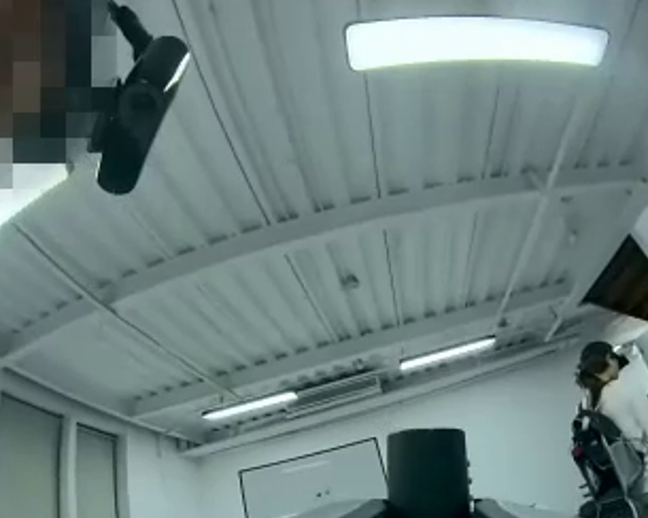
<question>Which of these two is further from the camera: the spot at x=595, y=446, the spot at x=253, y=438?</question>
<answer>the spot at x=253, y=438</answer>
<question>How far is the spot at x=258, y=277 from where the picture was taken?</question>
<answer>8.5 ft</answer>
<question>Is it the case that the spot at x=209, y=325 lies farther from the camera than the spot at x=598, y=406? (yes/no)</question>
<answer>yes</answer>
<question>What distance is the spot at x=451, y=117 from the camera at?</question>
<answer>5.8 ft</answer>
